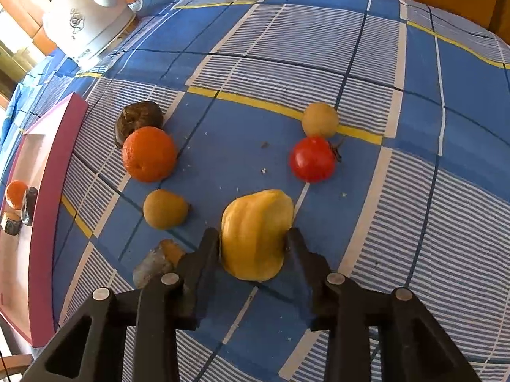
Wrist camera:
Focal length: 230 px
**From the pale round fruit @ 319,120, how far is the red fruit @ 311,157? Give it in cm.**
2.7

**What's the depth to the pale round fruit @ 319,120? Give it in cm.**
13.2

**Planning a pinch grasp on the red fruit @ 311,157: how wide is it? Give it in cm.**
2.5

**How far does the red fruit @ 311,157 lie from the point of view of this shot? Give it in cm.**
12.2

